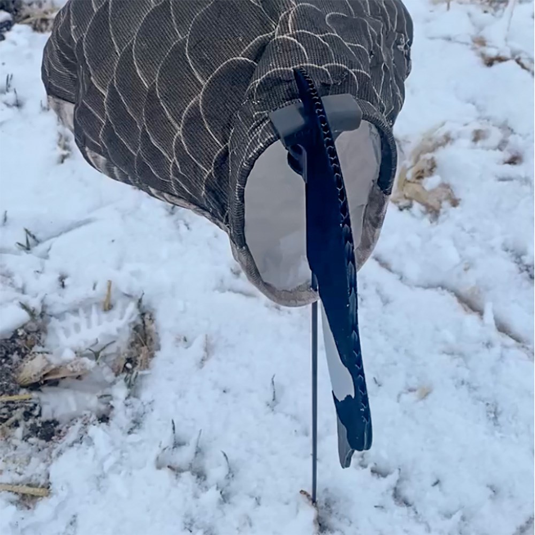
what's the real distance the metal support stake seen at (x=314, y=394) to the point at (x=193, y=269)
About 10 inches apart.
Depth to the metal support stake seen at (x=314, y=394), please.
Approximately 34 inches.
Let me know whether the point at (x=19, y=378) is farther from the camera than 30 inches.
yes
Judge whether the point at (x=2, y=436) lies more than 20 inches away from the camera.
yes
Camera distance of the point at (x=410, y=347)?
Close to 39 inches.
